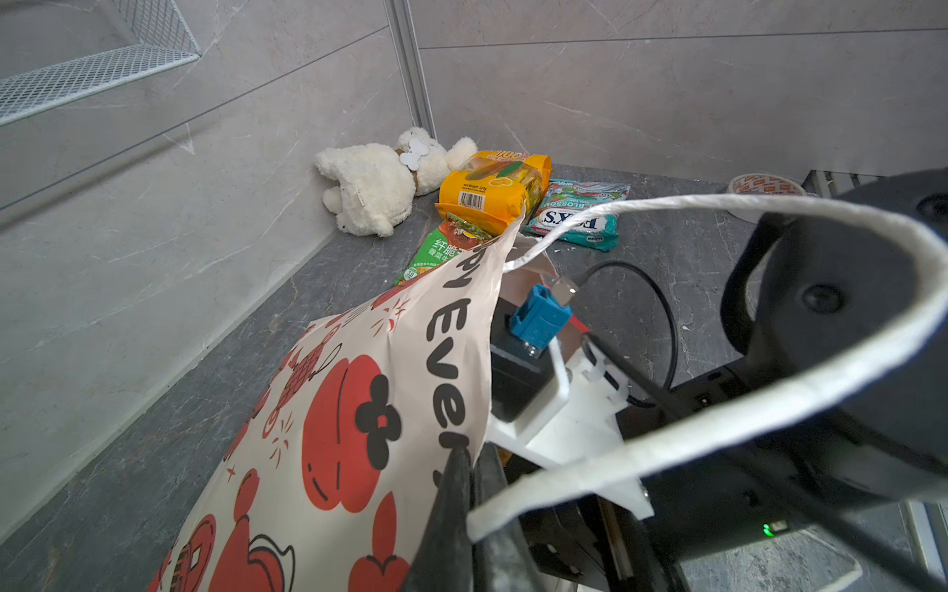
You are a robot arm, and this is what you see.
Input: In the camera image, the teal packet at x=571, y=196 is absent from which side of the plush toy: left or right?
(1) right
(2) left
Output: (2)
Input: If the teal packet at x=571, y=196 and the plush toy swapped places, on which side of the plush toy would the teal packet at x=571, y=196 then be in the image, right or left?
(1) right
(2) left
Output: (2)
